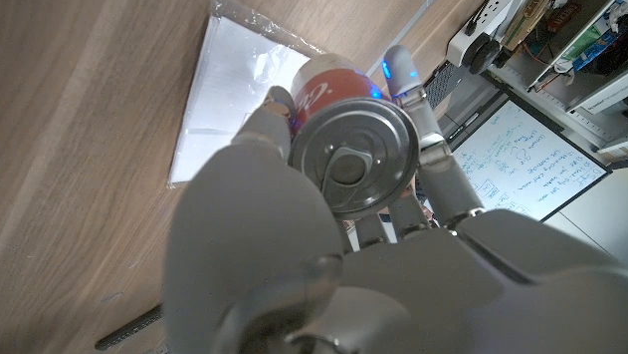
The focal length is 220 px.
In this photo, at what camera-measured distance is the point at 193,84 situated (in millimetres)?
245

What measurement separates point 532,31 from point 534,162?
89.1 cm

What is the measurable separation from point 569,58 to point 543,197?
0.875 metres

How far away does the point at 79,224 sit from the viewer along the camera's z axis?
27.5 centimetres

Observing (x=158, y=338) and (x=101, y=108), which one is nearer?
(x=101, y=108)

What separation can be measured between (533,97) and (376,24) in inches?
86.94

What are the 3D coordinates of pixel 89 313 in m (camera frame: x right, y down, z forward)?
(-0.421, 0.235, 0.407)

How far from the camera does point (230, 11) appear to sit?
0.726 ft

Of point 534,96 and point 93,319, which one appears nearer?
point 93,319

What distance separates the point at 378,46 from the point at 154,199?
43.8cm

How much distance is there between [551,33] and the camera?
1603 mm

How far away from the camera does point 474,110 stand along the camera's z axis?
1.911 m

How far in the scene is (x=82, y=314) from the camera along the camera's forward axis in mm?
397

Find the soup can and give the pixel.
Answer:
(339, 147)

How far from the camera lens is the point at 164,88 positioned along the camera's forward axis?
0.761 feet

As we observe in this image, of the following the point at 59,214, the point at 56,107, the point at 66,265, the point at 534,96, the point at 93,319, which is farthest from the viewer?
the point at 534,96

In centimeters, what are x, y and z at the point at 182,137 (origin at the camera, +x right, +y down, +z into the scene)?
(-16.3, -4.5, 27.9)

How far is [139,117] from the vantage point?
0.773 feet
